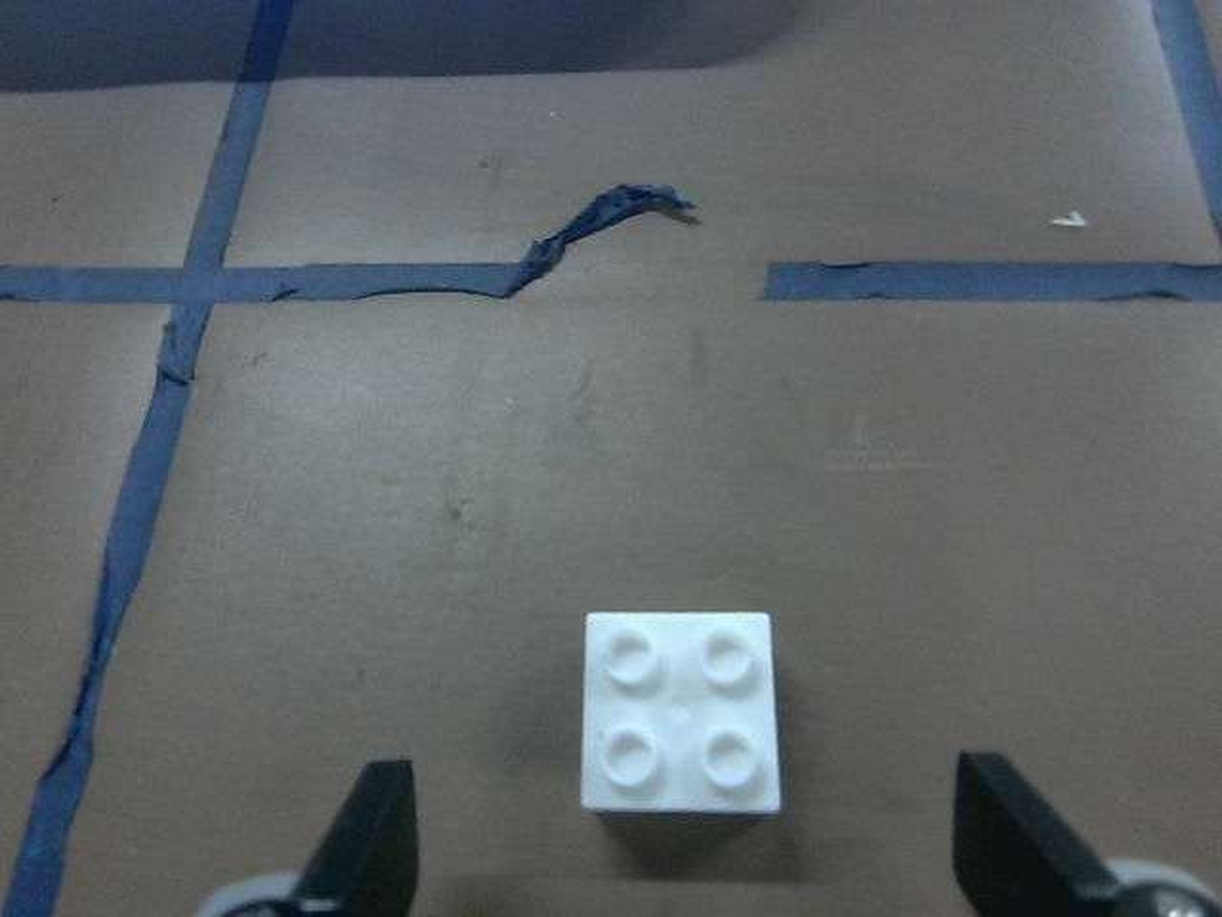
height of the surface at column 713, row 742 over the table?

0.8 inches

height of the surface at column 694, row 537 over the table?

0.0 inches

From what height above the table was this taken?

6.8 inches

